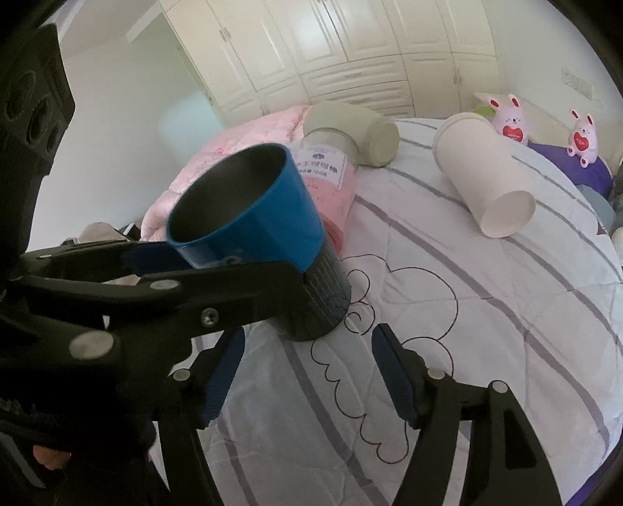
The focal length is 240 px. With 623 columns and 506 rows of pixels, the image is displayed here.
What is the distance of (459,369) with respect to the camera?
0.343 feet

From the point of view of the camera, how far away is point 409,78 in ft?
3.992

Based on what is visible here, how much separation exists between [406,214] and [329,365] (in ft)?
0.452

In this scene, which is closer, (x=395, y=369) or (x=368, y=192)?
(x=395, y=369)

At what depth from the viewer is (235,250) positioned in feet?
0.269

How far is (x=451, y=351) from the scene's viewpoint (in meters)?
0.113

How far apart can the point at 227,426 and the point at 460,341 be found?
15.6 centimetres

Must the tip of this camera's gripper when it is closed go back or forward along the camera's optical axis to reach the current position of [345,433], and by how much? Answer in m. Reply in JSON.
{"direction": "back", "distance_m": 0.022}

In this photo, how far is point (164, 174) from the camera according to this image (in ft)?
7.167

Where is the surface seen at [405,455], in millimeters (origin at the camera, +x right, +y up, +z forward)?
(51, -97, 87)

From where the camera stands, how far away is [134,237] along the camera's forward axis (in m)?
1.608

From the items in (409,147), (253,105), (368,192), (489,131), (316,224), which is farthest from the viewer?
(253,105)

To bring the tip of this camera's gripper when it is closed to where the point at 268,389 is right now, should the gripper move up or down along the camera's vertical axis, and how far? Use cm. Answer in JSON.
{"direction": "down", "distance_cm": 4.2}

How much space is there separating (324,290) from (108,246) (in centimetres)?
11.8

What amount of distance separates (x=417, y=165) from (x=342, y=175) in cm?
11.4

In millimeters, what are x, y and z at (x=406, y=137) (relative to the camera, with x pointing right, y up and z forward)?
(136, 177, 273)

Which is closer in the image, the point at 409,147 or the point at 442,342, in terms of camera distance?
the point at 442,342

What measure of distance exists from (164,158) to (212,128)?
873mm

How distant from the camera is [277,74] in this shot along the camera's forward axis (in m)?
1.413

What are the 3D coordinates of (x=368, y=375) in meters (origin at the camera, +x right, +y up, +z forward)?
(0.035, -0.062, 0.125)

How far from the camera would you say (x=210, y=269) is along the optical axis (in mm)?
62

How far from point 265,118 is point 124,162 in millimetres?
1623

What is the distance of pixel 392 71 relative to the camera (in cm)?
121.7

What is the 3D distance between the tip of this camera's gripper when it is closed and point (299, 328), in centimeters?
1.2

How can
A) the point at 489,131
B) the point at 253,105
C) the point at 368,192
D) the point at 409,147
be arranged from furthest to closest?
the point at 253,105 > the point at 409,147 > the point at 368,192 > the point at 489,131

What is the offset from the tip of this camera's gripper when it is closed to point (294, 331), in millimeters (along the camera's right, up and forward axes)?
(-8, -2, 12)
